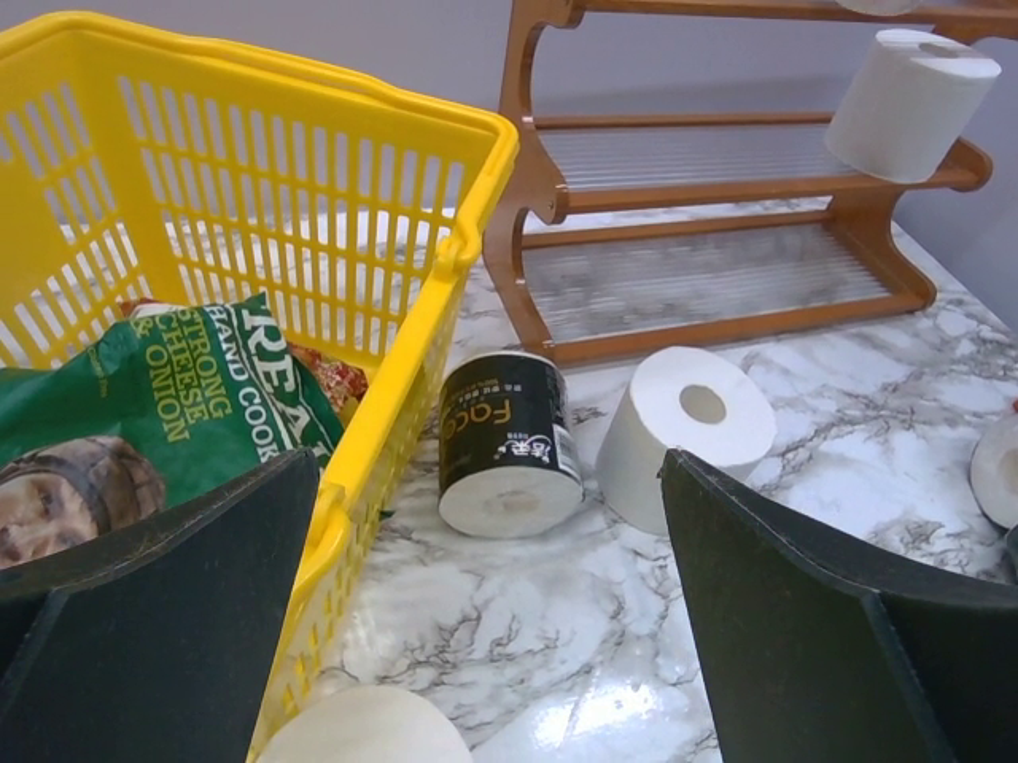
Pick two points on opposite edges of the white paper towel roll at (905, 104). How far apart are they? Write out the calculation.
Physical size: about 11.1 cm
Opposite edges: (854, 77), (960, 133)
Size in the image = sqrt((960 - 854)^2 + (133 - 77)^2) = 120 px
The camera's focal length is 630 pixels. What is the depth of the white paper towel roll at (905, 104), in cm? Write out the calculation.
Distance = focal length * physical size / size in the image = 630 * 11.1 / 120 = 58.3 cm
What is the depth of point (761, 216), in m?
0.79
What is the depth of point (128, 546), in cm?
9.0
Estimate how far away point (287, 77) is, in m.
0.41
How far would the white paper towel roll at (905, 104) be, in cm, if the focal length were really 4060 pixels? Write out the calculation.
Distance = focal length * physical size / size in the image = 4060 * 11.1 / 120 = 375.6 cm
